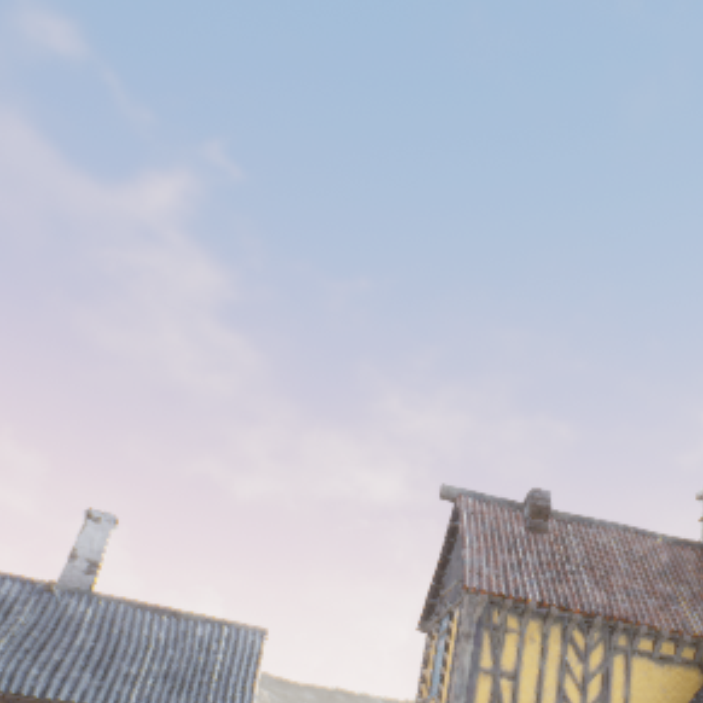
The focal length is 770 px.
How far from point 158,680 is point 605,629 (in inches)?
481

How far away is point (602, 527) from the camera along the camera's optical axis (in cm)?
1875

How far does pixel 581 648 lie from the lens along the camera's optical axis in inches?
599

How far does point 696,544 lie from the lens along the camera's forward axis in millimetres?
18835

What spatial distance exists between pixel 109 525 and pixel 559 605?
14.5 meters

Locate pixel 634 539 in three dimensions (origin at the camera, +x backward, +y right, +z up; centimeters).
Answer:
(-1840, 727, -503)

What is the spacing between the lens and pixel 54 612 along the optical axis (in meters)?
22.1

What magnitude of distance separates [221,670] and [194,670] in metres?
0.72

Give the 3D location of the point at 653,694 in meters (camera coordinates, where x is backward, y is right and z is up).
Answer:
(-14.87, 6.44, -7.50)

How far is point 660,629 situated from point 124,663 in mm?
14097

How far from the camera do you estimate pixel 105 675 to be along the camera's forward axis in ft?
67.7

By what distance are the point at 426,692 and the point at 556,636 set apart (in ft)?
12.2

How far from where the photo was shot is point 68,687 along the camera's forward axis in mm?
19903

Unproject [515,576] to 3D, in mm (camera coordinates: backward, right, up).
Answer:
(-15956, 3601, -5068)

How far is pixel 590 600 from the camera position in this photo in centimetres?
1563

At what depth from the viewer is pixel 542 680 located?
14.8 meters

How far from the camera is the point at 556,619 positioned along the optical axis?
50.8 feet
